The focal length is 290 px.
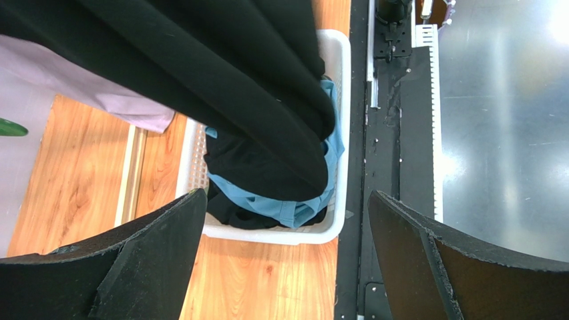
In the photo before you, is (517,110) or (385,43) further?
(385,43)

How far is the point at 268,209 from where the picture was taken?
0.409m

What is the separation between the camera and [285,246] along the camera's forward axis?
51.1 cm

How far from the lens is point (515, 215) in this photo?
451 mm

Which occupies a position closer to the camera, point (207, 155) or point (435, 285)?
point (435, 285)

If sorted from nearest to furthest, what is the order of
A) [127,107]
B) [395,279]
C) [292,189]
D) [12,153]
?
1. [395,279]
2. [292,189]
3. [127,107]
4. [12,153]

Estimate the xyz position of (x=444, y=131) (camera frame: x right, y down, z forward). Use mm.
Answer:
(272, -56, 503)

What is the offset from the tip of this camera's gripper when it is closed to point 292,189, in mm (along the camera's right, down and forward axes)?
(5, 16, 219)

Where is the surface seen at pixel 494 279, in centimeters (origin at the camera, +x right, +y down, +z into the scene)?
(4.2, 2.4, 5.9)

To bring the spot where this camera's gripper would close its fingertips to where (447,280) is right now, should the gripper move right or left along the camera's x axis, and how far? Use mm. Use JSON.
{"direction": "right", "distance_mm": 43}

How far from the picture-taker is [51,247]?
23.67 inches

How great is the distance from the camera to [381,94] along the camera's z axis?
54.3 centimetres

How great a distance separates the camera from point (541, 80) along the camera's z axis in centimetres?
49.3

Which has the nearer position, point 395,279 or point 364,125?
point 395,279

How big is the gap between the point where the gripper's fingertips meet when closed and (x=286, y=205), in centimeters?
26.4

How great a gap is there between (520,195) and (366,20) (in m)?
0.427

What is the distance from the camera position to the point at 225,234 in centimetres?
42.5

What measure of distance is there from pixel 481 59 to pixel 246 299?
1.984 feet

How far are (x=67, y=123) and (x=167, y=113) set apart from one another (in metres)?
0.276

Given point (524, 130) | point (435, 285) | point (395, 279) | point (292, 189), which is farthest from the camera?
point (524, 130)

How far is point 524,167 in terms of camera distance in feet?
1.524

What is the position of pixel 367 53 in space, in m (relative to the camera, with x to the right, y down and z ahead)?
(0.156, -0.219, 0.573)

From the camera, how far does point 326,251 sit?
19.51 inches

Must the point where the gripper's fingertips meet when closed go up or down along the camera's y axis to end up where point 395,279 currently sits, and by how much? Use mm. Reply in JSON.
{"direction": "down", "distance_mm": 27}

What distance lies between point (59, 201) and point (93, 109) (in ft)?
0.720

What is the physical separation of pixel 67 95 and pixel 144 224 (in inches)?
20.62

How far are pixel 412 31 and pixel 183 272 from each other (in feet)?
1.990
